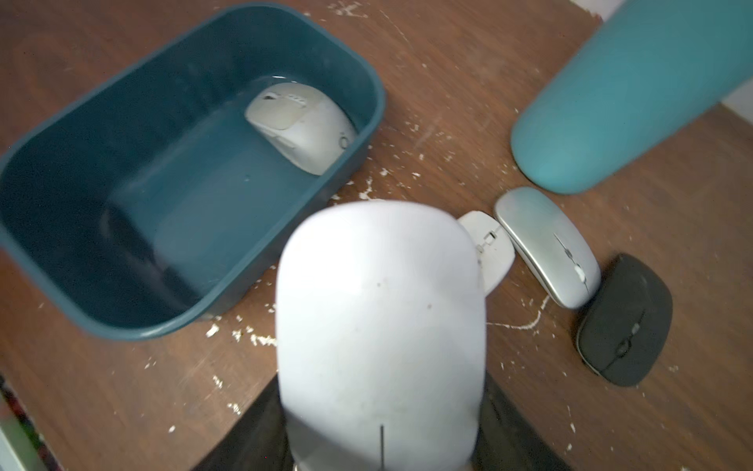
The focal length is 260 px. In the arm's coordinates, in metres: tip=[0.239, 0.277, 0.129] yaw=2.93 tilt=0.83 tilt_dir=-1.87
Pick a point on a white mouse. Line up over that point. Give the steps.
White mouse: at (379, 326)
Spot straight below the gripper: (378, 380)
Error right in the picture ≈ -0.005 m
Error up in the picture ≈ 0.016 m
Picture right, in the arm's axes = (cos(yaw), sin(yaw)) = (cos(2.93), sin(2.93)) = (-0.978, 0.210)
Picture up, in the arm's axes = (-sin(yaw), cos(yaw)) = (-0.210, -0.978)
Move = error right × picture right + error up × picture up = -0.005 × (-0.978, 0.210) + 0.016 × (-0.210, -0.978) = (0.002, -0.017) m
Target = tip + move = (0.239, 0.277) + (0.002, -0.017) = (0.241, 0.260) m
Distance to move = √(0.002² + (-0.017)²) = 0.017 m
Lined up to begin with (within 0.02 m)? 0.017 < 0.02, so yes
